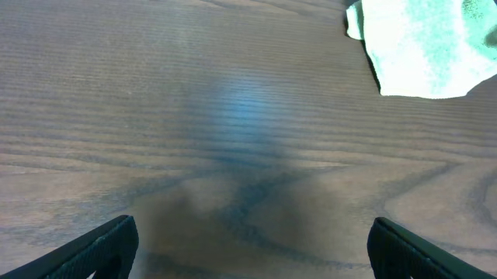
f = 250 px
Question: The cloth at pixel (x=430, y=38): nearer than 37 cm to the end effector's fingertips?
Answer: yes

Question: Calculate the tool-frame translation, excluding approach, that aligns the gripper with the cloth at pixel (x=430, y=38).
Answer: right by 19.0 cm and up by 5.3 cm

